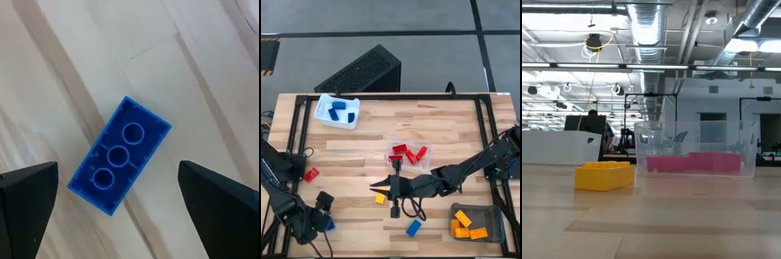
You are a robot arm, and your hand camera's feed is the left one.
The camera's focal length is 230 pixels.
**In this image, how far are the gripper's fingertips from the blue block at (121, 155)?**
1.1 in away.

